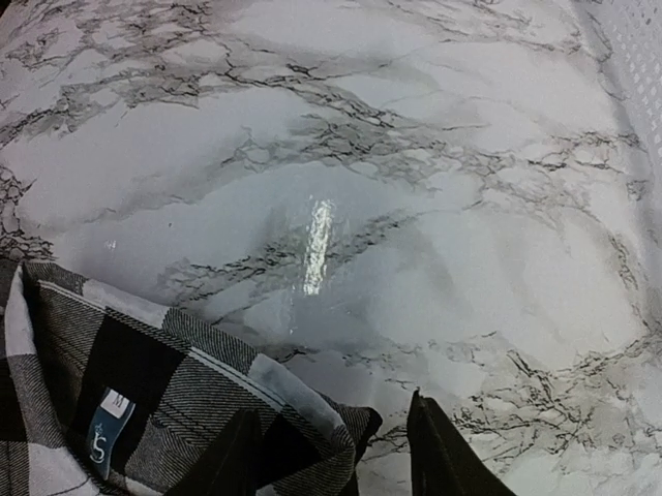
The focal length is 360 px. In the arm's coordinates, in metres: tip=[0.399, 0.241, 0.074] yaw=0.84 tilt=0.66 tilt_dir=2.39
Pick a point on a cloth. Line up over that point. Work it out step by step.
Cloth: pixel (69, 362)
Going straight down, the gripper lands at: (324, 411)
Error right in the image ~ -0.102 m
Error up in the image ~ 0.009 m
Image right, in the arm's axes = (cos(yaw), sin(yaw)) = (cos(0.84), sin(0.84)) = (0.667, 0.745)
Image up, in the arm's axes = (-sin(yaw), cos(yaw)) = (-0.745, 0.667)
Move = error right * image right + error up * image up = -0.102 * (0.667, 0.745) + 0.009 * (-0.745, 0.667) = (-0.075, -0.070) m
Goal = tip + move = (0.399, 0.241) + (-0.075, -0.070) = (0.324, 0.171) m
Distance to move = sqrt((-0.075)**2 + (-0.070)**2) = 0.103 m
Lined up before moving (within 0.02 m)? 0.103 >= 0.02, so no
